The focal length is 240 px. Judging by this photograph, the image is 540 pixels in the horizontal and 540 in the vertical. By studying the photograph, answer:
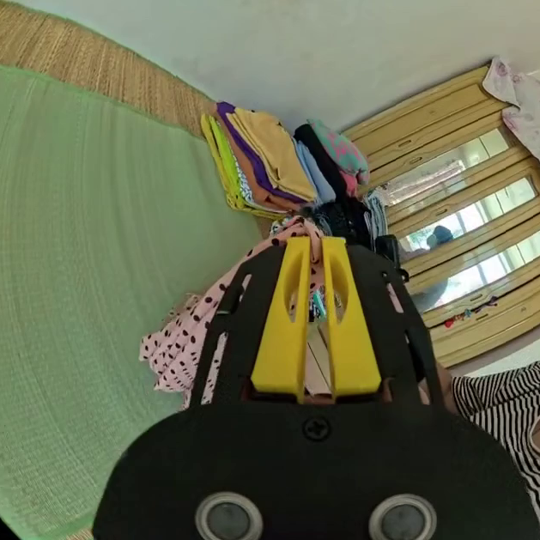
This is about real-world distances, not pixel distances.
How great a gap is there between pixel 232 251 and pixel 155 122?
0.413 meters

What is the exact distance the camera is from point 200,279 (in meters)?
0.519

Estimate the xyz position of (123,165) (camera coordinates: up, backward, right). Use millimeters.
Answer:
(206, -435, -318)

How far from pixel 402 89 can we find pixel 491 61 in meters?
0.865

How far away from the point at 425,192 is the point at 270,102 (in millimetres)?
1077

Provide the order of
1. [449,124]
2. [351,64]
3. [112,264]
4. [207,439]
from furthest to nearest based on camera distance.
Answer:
[449,124] > [351,64] > [112,264] > [207,439]

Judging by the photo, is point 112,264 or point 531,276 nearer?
point 112,264

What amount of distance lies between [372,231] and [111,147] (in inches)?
40.43

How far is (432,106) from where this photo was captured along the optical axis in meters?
1.102

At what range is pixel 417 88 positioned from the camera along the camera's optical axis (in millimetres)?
1112

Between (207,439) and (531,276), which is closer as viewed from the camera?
(207,439)

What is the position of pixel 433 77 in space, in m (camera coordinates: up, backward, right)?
(1.261, -0.999, 1.018)

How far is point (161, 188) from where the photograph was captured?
20.24 inches

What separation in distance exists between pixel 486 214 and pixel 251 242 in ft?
4.855

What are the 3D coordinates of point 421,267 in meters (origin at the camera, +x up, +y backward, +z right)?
(0.002, -1.381, 0.986)

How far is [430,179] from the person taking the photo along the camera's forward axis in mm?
1222

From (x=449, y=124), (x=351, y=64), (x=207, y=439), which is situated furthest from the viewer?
(x=449, y=124)

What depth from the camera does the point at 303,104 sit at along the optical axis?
1080mm

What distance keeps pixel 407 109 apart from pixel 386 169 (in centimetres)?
46.7

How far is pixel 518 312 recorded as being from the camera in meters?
1.021

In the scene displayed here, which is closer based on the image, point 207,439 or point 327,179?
point 207,439

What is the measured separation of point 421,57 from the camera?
0.813m

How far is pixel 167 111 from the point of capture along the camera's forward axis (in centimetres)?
59.4
